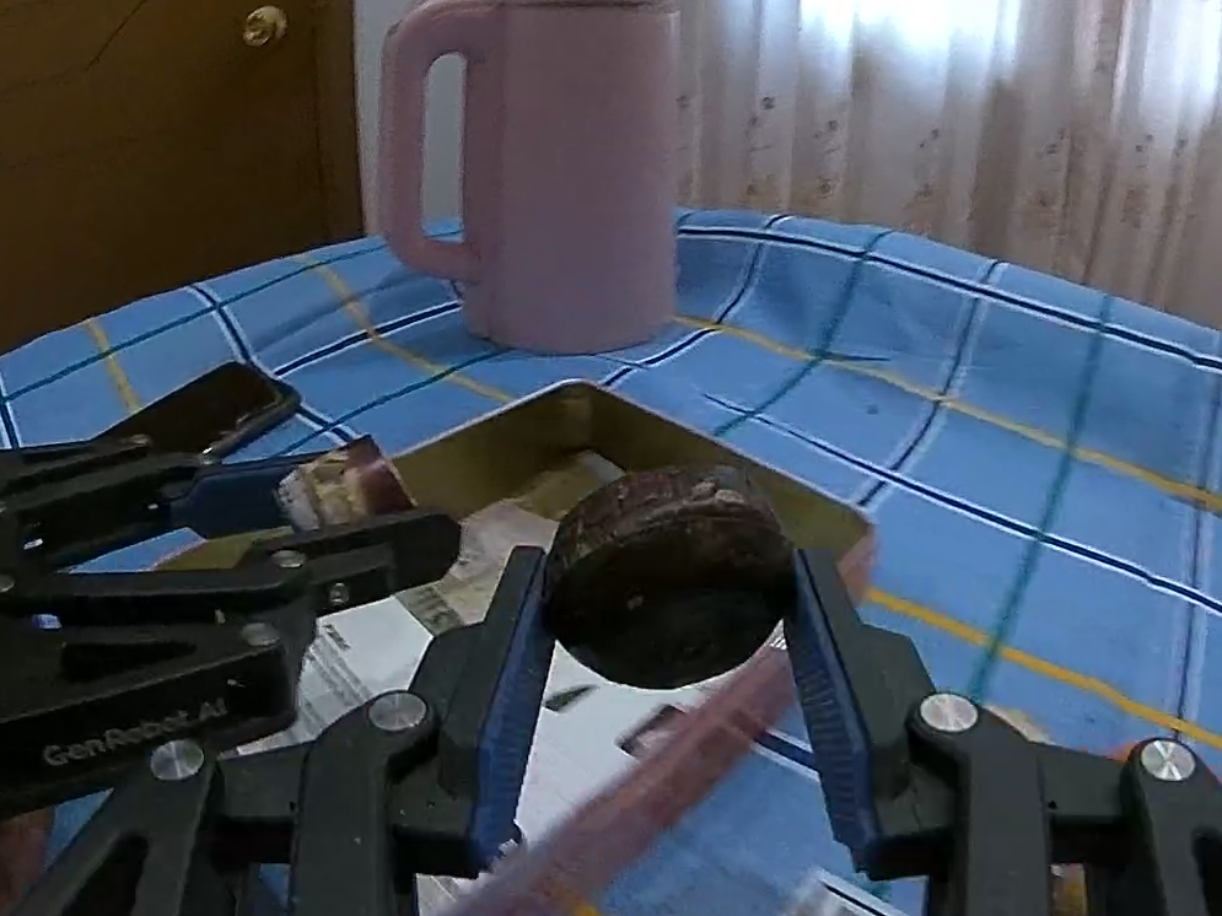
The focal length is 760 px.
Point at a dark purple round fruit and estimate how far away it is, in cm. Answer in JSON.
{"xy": [666, 566], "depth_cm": 10.1}
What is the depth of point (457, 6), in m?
0.353
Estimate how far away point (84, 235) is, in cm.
80.8
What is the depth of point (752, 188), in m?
1.108
